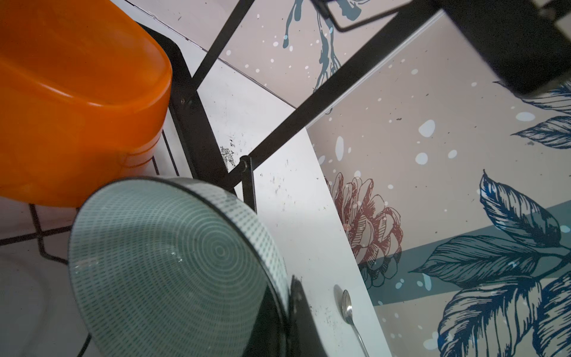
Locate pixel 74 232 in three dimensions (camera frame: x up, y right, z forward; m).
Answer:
(-0.024, -0.096, 0.092)

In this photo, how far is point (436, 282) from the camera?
1.284 ft

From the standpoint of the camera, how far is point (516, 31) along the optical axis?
0.224ft

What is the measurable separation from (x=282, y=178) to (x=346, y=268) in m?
0.202

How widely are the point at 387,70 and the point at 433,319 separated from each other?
1.702 feet

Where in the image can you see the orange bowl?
(77, 102)

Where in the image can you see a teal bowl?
(173, 266)

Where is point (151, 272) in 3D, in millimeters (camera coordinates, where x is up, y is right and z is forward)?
(-55, -81, 122)

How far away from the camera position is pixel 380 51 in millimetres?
99

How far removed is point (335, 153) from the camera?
1.877ft

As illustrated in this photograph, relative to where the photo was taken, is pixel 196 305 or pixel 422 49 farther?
pixel 422 49

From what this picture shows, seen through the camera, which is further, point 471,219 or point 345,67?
point 471,219

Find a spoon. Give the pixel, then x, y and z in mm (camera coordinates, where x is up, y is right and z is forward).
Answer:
(349,305), at (-192, 103, 316)

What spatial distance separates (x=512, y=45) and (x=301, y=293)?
0.376 ft

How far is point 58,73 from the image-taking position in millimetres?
87

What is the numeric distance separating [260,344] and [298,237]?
26.6 cm

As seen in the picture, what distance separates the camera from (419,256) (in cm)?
41.3

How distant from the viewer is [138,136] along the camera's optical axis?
11.8 centimetres

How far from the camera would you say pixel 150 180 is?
79 mm

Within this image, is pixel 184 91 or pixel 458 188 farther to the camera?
pixel 458 188
